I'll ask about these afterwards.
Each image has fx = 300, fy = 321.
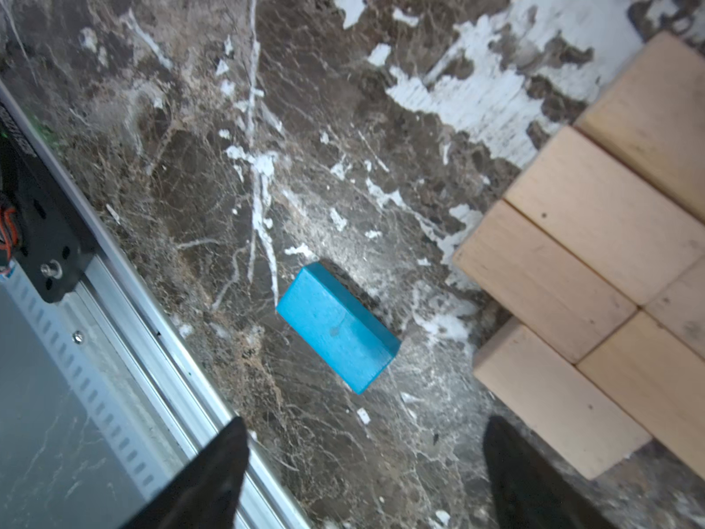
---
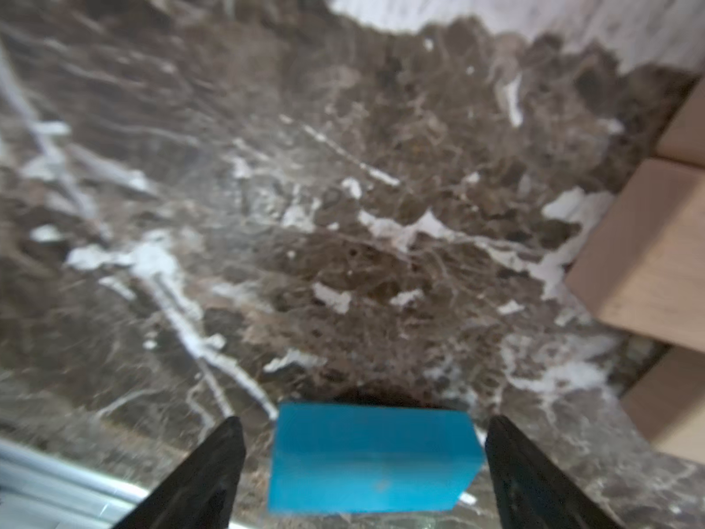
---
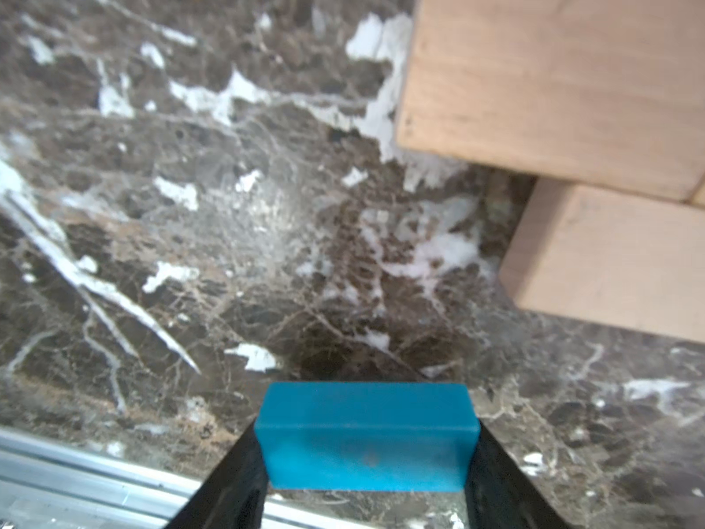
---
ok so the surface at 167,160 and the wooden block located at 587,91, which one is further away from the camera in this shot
surface at 167,160
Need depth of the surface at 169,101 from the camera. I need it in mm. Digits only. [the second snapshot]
65
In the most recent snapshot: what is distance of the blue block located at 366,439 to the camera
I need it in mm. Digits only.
78
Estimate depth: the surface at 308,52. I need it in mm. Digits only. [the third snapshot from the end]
143
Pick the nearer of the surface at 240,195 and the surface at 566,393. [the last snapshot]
surface at 240,195
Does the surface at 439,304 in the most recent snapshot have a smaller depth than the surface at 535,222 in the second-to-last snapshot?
No.
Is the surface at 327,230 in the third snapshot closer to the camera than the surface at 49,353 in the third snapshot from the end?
Yes.
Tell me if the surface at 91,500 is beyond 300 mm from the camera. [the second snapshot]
No.
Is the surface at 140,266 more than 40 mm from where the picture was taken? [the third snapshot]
Yes.
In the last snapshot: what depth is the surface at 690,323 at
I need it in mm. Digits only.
69
